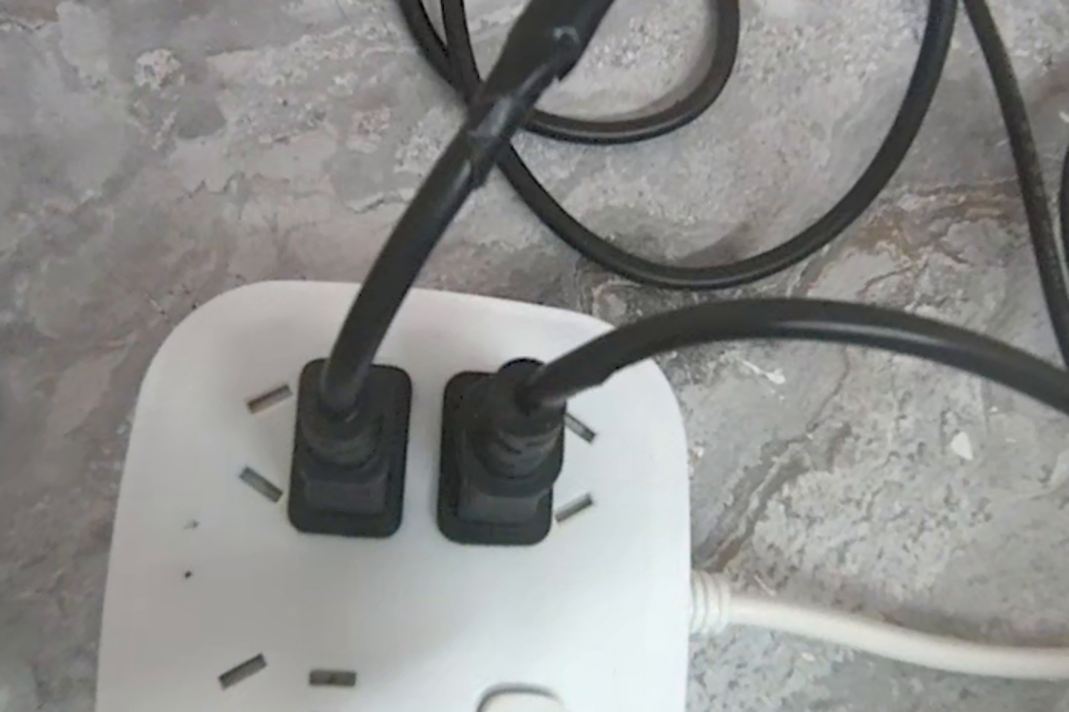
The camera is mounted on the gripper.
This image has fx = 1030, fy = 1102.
Which way along the image's horizontal axis does the white square power strip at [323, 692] need to go to meet the black plug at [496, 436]? Reply with left or right. Answer: Right
In the image, should the white square power strip move up or down to reach the black plug? Answer: Up
